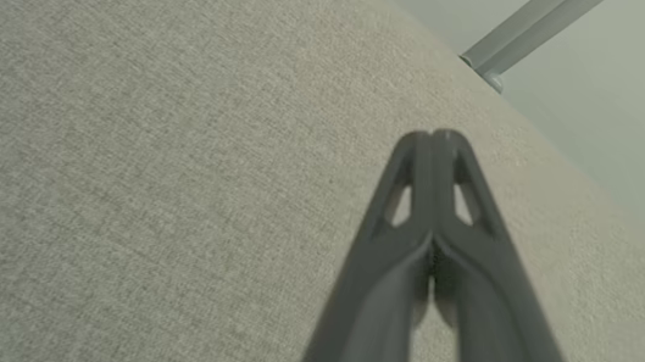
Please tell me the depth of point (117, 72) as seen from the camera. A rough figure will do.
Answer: 24 centimeters
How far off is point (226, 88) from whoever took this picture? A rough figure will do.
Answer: 27 centimeters
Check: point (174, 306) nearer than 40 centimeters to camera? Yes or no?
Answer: yes
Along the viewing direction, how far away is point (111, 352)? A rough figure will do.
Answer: 19 centimeters
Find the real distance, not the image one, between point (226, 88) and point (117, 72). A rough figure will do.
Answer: 5 centimeters
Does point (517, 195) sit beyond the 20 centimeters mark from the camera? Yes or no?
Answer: yes
